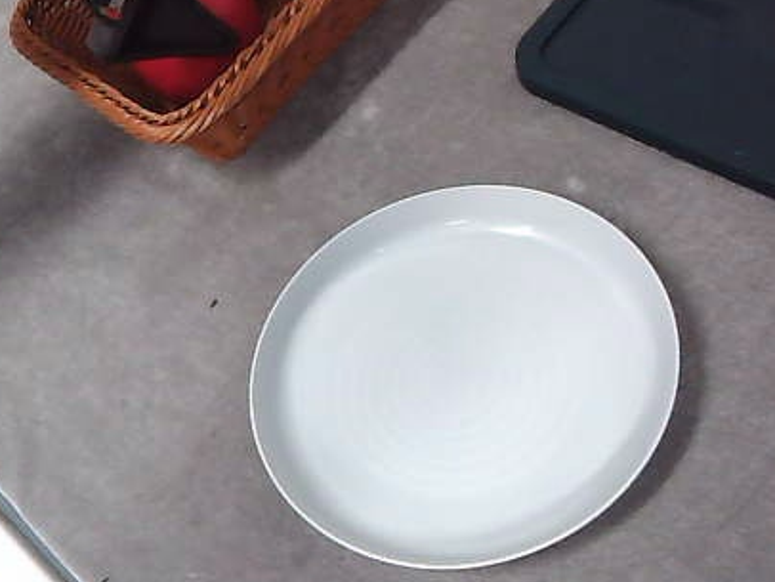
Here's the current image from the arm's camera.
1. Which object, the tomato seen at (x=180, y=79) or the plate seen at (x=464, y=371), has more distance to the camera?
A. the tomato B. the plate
A. the tomato
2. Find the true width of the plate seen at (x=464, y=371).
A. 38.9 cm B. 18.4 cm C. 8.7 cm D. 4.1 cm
B. 18.4 cm
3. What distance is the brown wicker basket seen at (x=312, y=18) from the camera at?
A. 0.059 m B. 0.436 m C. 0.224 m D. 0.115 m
B. 0.436 m
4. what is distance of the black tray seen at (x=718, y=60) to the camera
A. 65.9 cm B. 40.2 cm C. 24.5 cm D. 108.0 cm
B. 40.2 cm
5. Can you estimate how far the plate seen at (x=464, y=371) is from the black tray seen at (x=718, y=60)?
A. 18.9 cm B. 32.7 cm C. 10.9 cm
A. 18.9 cm
